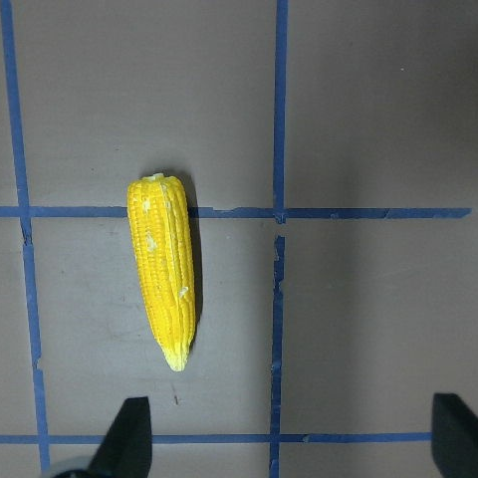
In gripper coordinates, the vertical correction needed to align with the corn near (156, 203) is 0.063 meters up.
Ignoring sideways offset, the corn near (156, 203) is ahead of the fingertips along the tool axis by 0.231 meters.
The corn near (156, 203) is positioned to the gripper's left.
